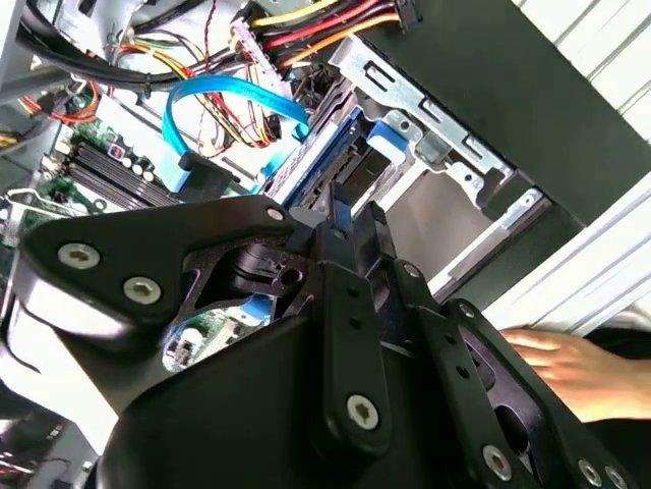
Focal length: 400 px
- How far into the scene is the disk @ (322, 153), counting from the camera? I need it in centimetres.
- 17.7 centimetres
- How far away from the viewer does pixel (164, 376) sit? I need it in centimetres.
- 7.0 centimetres
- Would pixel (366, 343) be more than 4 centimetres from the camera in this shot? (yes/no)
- yes
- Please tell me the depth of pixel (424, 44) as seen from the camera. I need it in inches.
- 5.2 inches
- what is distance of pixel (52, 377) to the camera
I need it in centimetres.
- 6.8 centimetres
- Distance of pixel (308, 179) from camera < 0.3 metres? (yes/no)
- yes
